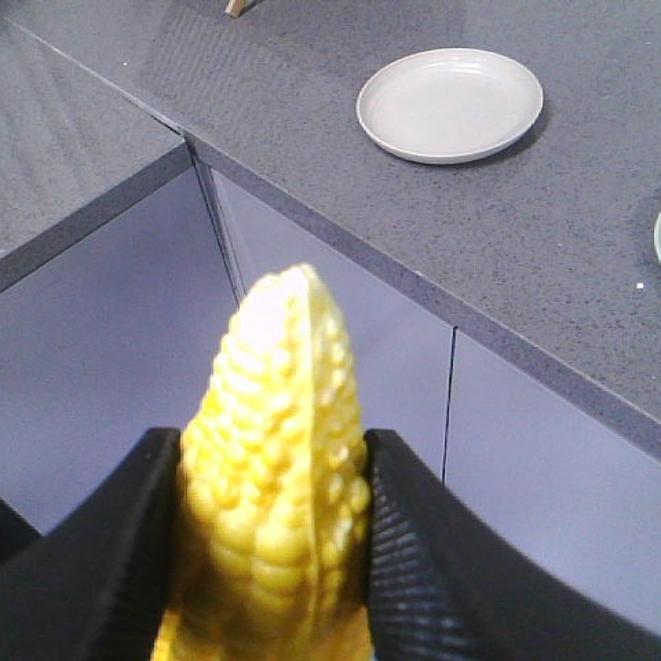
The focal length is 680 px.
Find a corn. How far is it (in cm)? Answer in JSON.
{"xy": [271, 519], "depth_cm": 9.9}
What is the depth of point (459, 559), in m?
0.078
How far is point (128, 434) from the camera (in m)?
1.095
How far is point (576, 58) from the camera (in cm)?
79.1
